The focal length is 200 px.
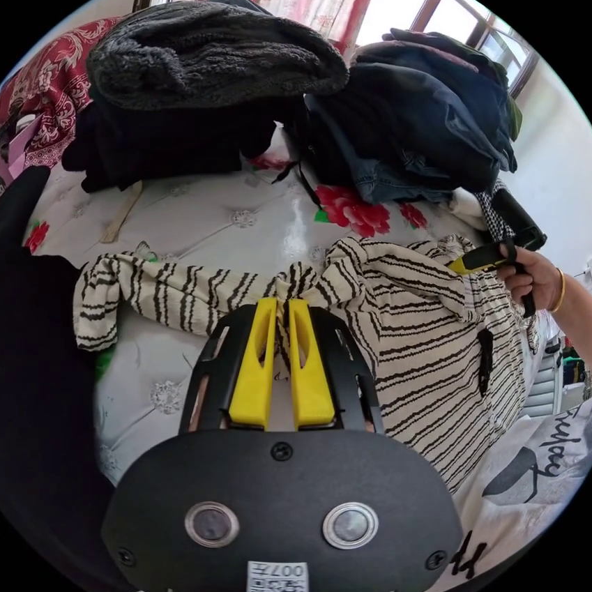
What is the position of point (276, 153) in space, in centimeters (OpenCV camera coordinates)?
(-3.5, -27.7, 32.4)

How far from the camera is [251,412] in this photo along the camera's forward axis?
60mm

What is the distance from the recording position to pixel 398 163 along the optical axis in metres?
0.252

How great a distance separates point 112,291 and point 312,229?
0.803 feet

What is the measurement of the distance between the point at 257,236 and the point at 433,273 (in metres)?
0.253

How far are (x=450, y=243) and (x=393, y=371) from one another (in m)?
0.355

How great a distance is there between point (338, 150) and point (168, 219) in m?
0.286

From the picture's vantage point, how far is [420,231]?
0.343 m

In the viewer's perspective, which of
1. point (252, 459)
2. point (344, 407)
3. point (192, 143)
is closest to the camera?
point (252, 459)

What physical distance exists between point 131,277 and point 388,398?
0.297 metres

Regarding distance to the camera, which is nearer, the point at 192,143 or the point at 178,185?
the point at 192,143

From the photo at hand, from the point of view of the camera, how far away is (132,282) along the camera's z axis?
0.461ft

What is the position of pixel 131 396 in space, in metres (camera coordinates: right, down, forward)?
(-0.159, 0.097, 0.133)

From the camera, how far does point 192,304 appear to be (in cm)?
16.7

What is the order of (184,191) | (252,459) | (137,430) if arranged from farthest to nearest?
(184,191) → (137,430) → (252,459)

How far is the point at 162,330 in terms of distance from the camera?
0.166 metres

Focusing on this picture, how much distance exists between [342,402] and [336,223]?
0.266m

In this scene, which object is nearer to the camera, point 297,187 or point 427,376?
point 427,376

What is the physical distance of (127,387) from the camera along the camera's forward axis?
135mm

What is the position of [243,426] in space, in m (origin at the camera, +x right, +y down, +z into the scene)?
(-0.018, 0.046, 0.059)

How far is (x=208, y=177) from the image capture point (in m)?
0.259

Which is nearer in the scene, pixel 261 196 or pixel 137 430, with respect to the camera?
pixel 137 430

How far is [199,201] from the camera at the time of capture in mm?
237
